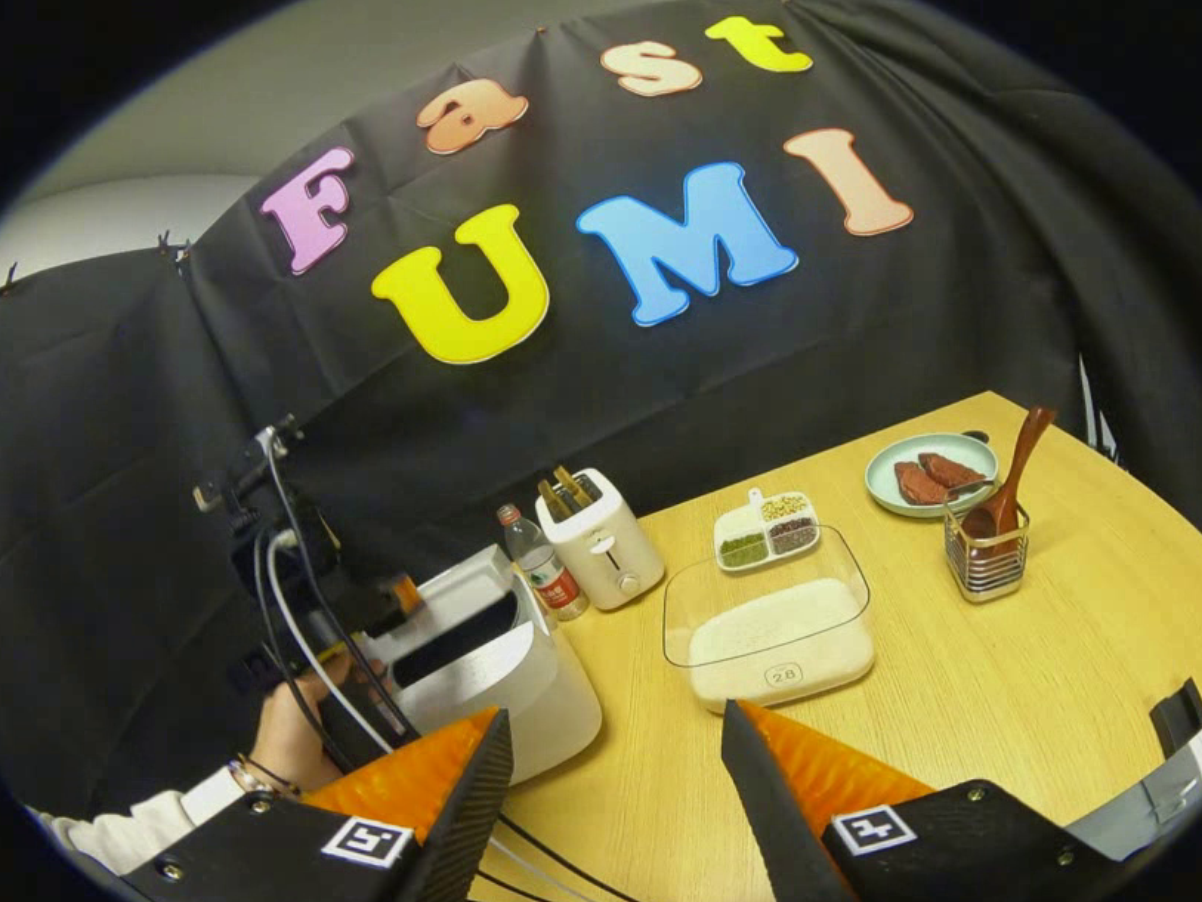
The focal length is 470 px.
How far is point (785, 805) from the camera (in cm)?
8.0
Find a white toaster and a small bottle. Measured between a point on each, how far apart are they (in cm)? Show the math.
White toaster: at (601, 544), depth ≈ 65.1 cm
Small bottle: at (528, 552), depth ≈ 68.2 cm
Offset in the image plane ≈ 10.7 cm
Depth offset = 68.2 - 65.1 = 3.1 cm
Distance = √(offset in the image plane² + depth offset²) = √(10.7² + 3.1²) = 11.1 cm
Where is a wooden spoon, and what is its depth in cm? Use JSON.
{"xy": [989, 518], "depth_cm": 35.9}
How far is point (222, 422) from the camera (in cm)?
77.0
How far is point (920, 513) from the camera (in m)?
0.528
